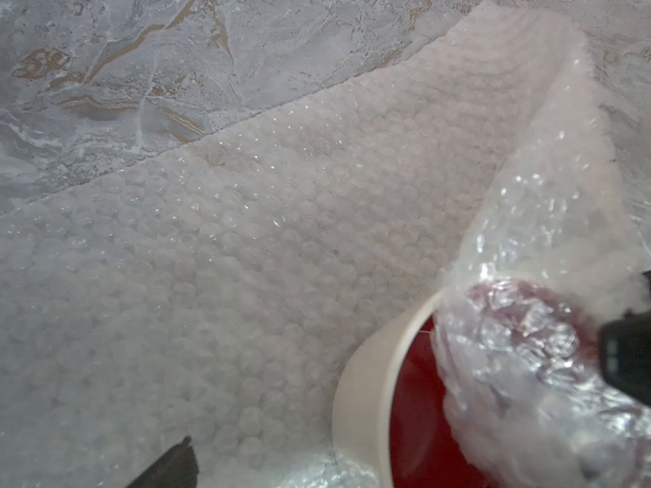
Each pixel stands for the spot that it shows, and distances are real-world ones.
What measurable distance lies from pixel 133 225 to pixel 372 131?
0.438 feet

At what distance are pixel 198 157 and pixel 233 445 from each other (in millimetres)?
129

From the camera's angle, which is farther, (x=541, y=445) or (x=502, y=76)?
(x=502, y=76)

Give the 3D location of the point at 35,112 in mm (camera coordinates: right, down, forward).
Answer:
(-136, -58, 185)

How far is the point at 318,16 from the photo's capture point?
236 millimetres

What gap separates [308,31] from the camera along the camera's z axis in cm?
23.0

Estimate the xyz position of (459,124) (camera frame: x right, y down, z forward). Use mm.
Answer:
(88, -73, 220)

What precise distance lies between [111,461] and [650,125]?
15.52 inches

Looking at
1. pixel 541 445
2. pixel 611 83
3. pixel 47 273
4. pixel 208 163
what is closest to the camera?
pixel 541 445

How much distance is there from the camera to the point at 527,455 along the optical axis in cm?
7.1

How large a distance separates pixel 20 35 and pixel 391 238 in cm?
21.3

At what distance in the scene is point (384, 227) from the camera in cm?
18.7

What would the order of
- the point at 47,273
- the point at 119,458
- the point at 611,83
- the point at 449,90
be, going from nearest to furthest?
the point at 119,458 → the point at 47,273 → the point at 449,90 → the point at 611,83

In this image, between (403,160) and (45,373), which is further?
(403,160)

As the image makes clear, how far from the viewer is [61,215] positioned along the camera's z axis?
169 mm

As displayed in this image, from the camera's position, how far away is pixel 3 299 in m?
0.154

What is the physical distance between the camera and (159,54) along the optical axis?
0.207m

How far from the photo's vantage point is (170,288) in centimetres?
16.3

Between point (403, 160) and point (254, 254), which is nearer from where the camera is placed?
point (254, 254)

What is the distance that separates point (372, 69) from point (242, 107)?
0.087m

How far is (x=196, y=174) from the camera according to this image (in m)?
0.184

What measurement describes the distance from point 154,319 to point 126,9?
0.554ft

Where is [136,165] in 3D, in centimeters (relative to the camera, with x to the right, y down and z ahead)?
(-9.0, -3.5, 18.2)
